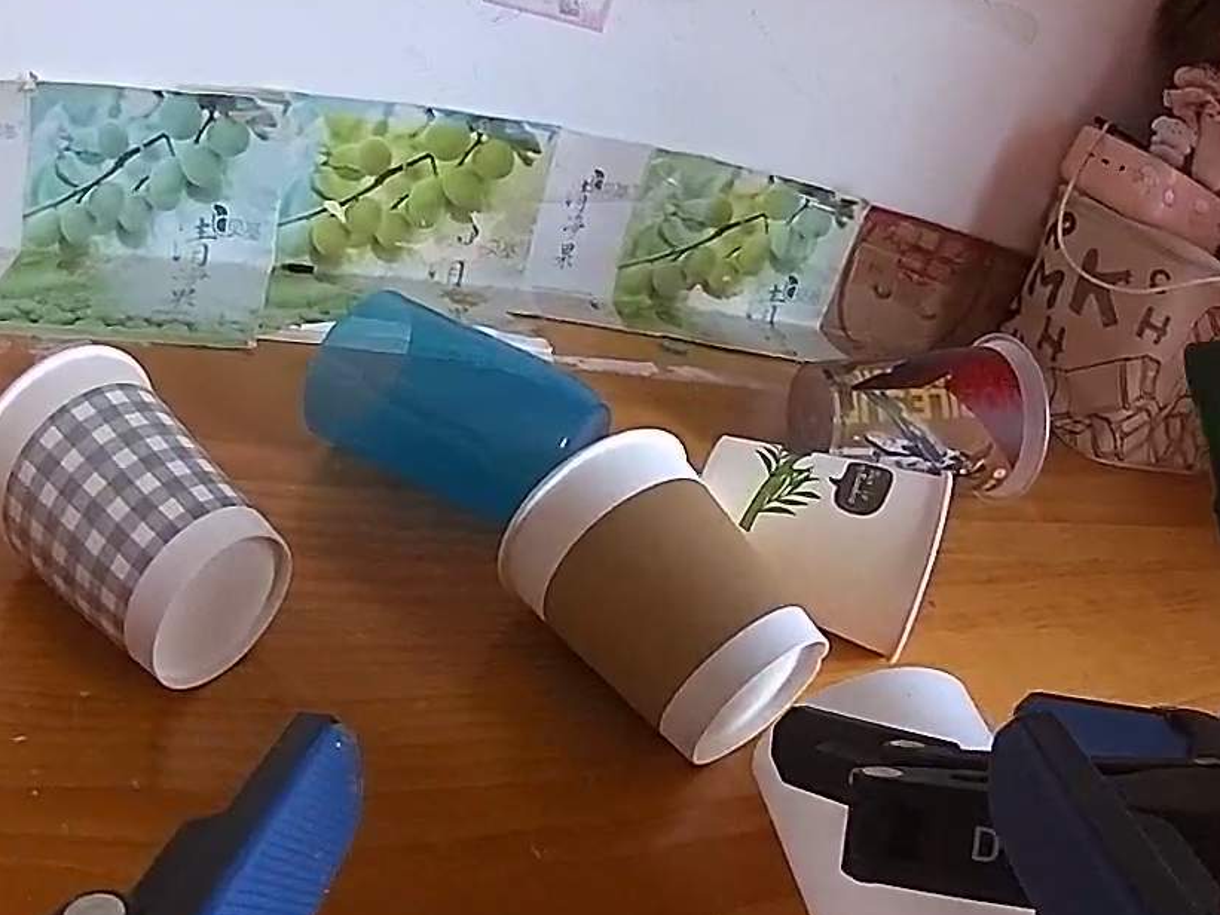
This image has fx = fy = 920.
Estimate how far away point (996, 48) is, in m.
0.549
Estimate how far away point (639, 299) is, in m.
0.572
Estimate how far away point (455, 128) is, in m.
0.474
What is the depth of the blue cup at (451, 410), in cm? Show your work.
Real span: about 6.1 cm
Endpoints: (417, 484), (488, 335)
Span in pixels = sqrt((488 - 417)^2 + (484 - 335)^2) = 165 px
Distance = focal length * real span / span in pixels = 920 * 6.1 / 165 = 34.0 cm
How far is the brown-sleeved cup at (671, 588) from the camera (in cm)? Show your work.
Real span: about 5.8 cm
Endpoints: (593, 667), (736, 524)
Span in pixels = sqrt((736 - 593)^2 + (667 - 524)^2) = 202 px
Distance = focal length * real span / span in pixels = 920 * 5.8 / 202 = 26.4 cm
